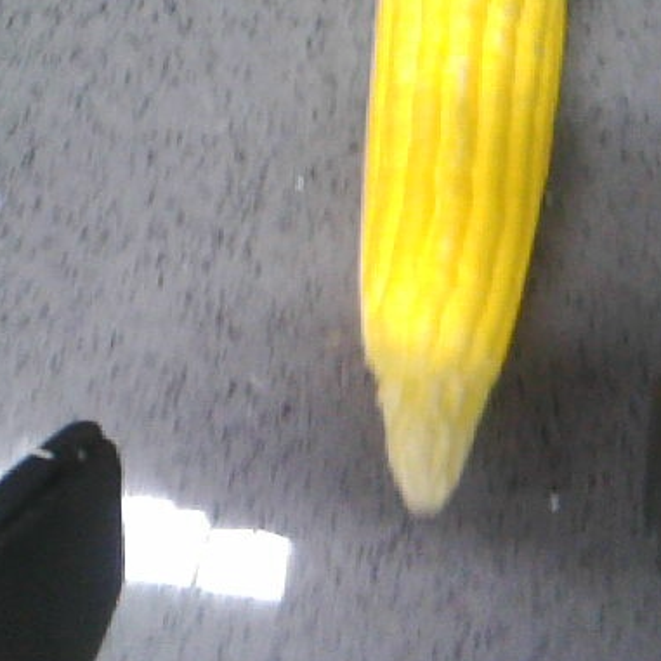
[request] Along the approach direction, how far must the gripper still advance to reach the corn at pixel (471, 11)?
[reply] around 0.115 metres
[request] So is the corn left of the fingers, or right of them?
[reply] right
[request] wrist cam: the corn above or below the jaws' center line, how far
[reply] 0.051 metres up
